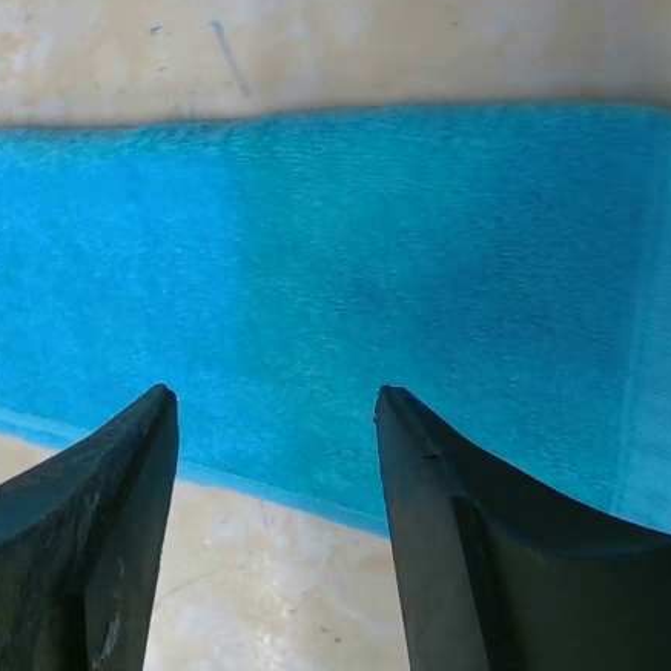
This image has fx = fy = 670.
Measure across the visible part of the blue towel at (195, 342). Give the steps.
Actual span ≈ 12.3 cm
Opposite edges: (195, 123), (195, 478)
Span in the image = 478 - 123 = 355 px
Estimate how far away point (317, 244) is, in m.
0.192
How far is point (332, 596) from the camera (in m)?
0.226
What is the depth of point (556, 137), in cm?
15.5
